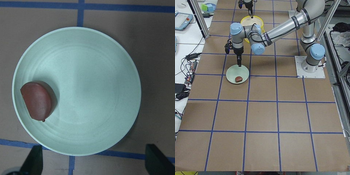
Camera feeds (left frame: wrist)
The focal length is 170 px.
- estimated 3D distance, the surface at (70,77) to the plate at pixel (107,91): 65 mm
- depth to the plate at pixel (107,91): 276 mm
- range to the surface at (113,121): 277 mm
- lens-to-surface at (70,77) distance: 277 mm
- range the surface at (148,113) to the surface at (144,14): 158 mm
